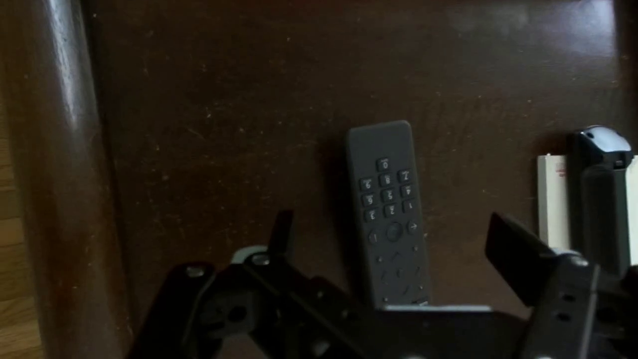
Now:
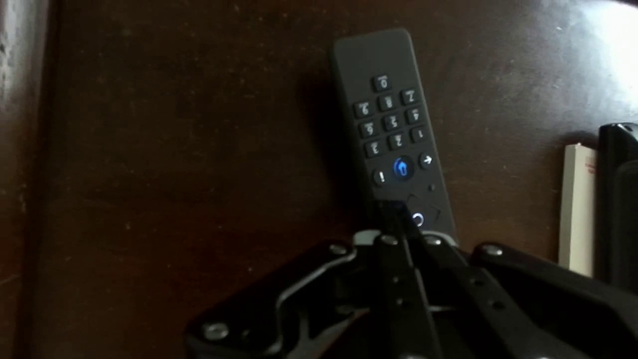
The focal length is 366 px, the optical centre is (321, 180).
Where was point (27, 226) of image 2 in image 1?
[135, 340]
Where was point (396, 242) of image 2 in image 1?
on the gripper
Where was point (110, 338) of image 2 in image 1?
out of view
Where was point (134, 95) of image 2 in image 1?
[181, 223]
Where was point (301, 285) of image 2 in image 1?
on the gripper
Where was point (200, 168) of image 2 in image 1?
hidden
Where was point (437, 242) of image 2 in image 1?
on the gripper
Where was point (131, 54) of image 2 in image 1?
[172, 193]
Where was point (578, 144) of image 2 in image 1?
[547, 155]
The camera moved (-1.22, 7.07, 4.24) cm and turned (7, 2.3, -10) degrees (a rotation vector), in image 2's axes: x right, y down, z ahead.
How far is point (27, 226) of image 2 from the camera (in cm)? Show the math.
In image 1: (135, 340)
Lens distortion: small
With the camera's turn undone = (135, 340) rotated by (-7, -2.3, 10) degrees = (73, 361)
Disparity in y = 361 - 226 = 135 px
Pixels from centre = 361 - 180 = 181 px
Depth = (focal length × move down - pixels from centre × move ahead) / disparity = (366 × 7.07 - 181 × 4.24) / 135 = (2587.62 - 767.44) / 135 = 1820.18 / 135 = 13.5 cm
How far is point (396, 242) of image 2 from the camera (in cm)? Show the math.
In image 1: it moves with the camera, so can't triangulate
Estimated depth ≈ 12.8 cm
